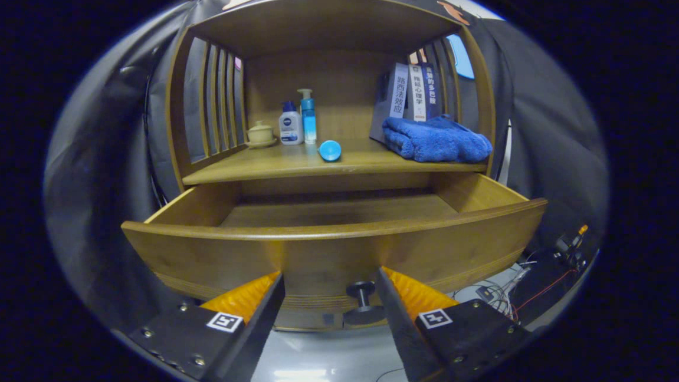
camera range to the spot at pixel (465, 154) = 26.7 cm
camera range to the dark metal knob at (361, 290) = 13.7 cm
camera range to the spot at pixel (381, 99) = 49.1 cm
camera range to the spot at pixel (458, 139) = 26.0 cm
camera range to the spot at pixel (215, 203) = 31.8 cm
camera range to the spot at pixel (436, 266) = 14.8 cm
